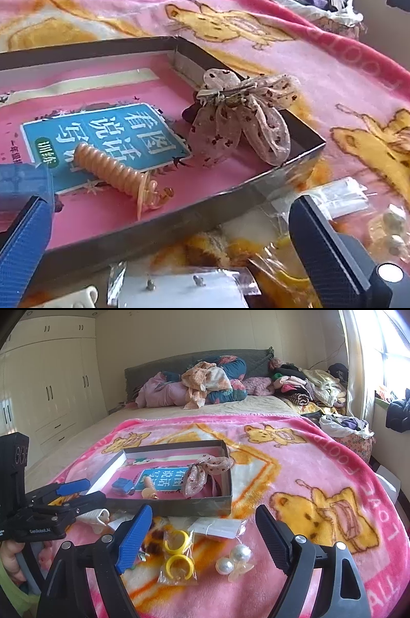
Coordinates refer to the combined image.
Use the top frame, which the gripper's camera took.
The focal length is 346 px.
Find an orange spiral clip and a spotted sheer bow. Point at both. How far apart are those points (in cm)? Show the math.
Orange spiral clip: at (112, 174), depth ≈ 22.8 cm
Spotted sheer bow: at (240, 114), depth ≈ 24.8 cm
Difference across the image ≈ 9.9 cm
Depth difference = 24.8 − 22.8 = 2.0 cm
Total distance = √(difference across the image² + depth difference²) = √(9.9² + 2.0²) = 10.1 cm
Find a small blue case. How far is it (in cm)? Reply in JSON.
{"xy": [15, 190], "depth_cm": 18.7}
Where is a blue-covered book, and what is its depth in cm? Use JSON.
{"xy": [112, 137], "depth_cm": 27.9}
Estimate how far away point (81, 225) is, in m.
0.204
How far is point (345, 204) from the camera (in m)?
0.231
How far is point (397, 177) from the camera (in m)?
0.283
